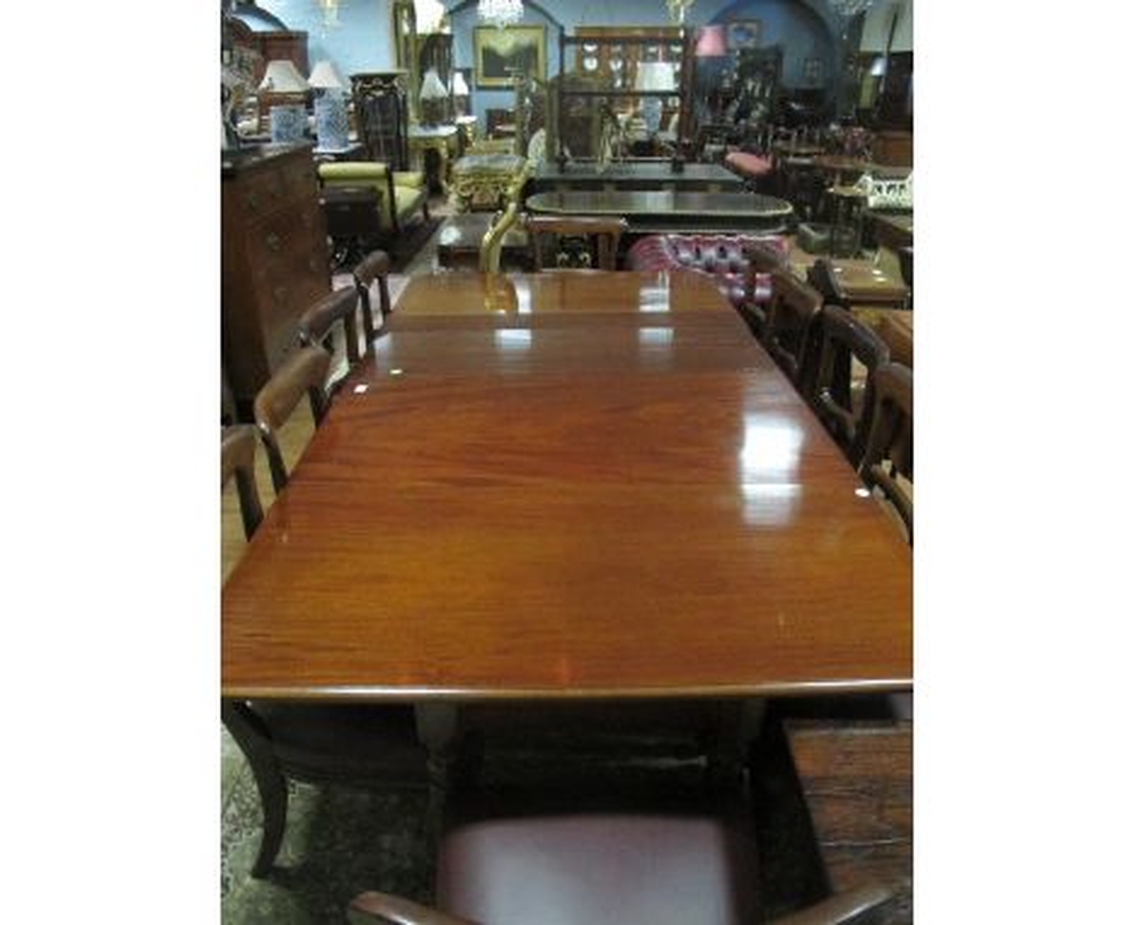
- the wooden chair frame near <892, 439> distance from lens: 1.88 metres
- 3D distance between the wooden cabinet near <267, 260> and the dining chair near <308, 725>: 2.37 metres
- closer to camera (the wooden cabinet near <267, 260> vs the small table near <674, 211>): The wooden cabinet
